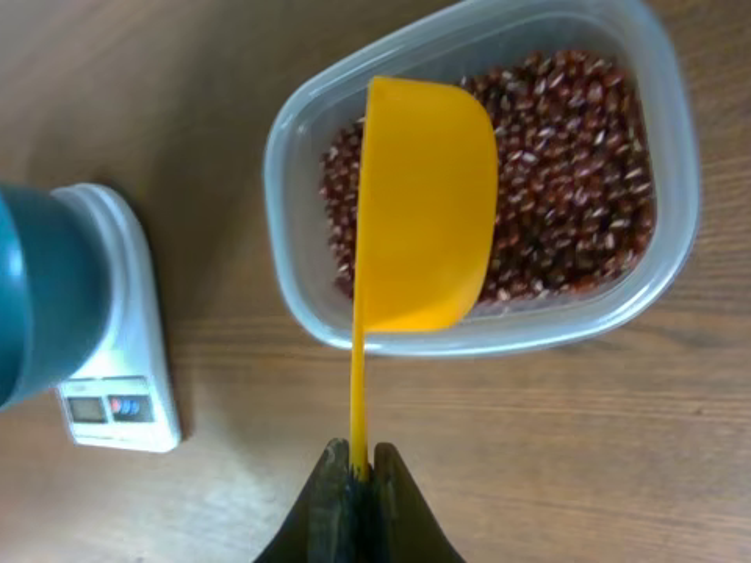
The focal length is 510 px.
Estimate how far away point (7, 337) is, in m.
0.418
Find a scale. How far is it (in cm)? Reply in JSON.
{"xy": [118, 405], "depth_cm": 41.5}
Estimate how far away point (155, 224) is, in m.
0.402
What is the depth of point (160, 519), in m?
0.425
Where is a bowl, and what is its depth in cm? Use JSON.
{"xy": [46, 333], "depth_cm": 32.2}
